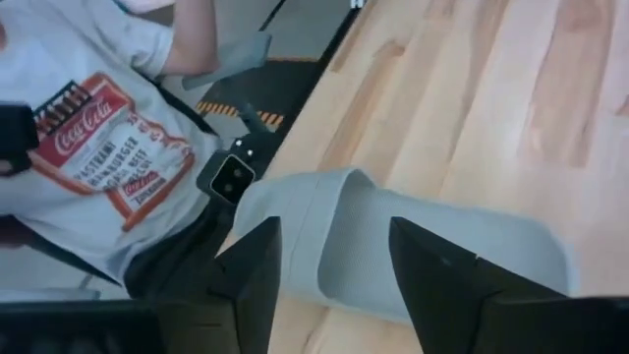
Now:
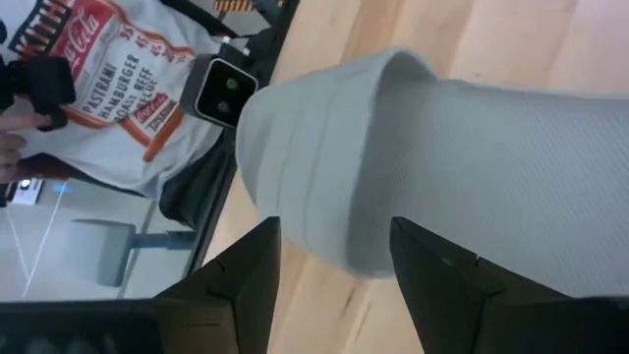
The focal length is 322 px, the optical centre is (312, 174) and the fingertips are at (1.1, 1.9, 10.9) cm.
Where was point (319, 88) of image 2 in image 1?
[307, 182]
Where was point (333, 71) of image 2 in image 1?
[315, 175]
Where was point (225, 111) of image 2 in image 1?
[229, 191]
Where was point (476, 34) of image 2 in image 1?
[401, 165]
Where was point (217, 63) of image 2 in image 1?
[231, 158]
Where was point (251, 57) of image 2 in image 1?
[251, 157]
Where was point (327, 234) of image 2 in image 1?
[306, 271]
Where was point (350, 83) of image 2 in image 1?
[327, 182]
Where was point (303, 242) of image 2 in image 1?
[286, 280]
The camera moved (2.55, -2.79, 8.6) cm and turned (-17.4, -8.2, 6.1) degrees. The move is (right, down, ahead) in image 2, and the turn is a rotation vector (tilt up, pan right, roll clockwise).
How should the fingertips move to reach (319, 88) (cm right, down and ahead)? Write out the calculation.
Match in image 1: (307, 182)
Lens distortion: small
Corrected for the turn = (307, 182) rotated by (17.4, 8.2, -6.1) degrees = (350, 79)
Parallax in x = 350 - 319 = 31 px
Pixels from centre = 350 - 312 = 38 px
Depth = (focal length × move right - pixels from centre × move ahead) / parallax = (322 × 2.55 - 38 × 8.6) / 31 = (821.1 - 326.8) / 31 = 494.3 / 31 = 15.9 cm
Right of the camera = (x - centre x) × depth / focal length = (319 - 312) × 15.9 / 322 = 0.3 cm
Down from the camera = (y - centre y) × depth / focal length = (88 - 174) × 15.9 / 322 = -4.2 cm
From the fingertips = (right, down, depth) - fingertips = (0.3, -4.2, 15.9) - (1.1, 1.9, 10.9) = (-0.8, -6.1, 5.0) cm
Between the fingers? no
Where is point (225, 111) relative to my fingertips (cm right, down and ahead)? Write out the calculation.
Match in image 1: (229, 191)
Lens distortion: small
Corrected for the turn = (229, 191) rotated by (17.4, 8.2, -6.1) degrees = (272, 99)
Parallax in x = 272 - 225 = 47 px
Pixels from centre = 272 - 312 = -40 px
Depth = (focal length × move right - pixels from centre × move ahead) / parallax = (322 × 2.55 - (-40) × 8.6) / 47 = (821.1 - (-344)) / 47 = 1165.1 / 47 = 24.8 cm
Right of the camera = (x - centre x) × depth / focal length = (225 - 312) × 24.8 / 322 = -6.7 cm
Down from the camera = (y - centre y) × depth / focal length = (111 - 174) × 24.8 / 322 = -4.9 cm
From the fingertips = (right, down, depth) - fingertips = (-6.7, -4.9, 24.8) - (1.1, 1.9, 10.9) = (-7.8, -6.8, 13.9) cm
Between the fingers? no
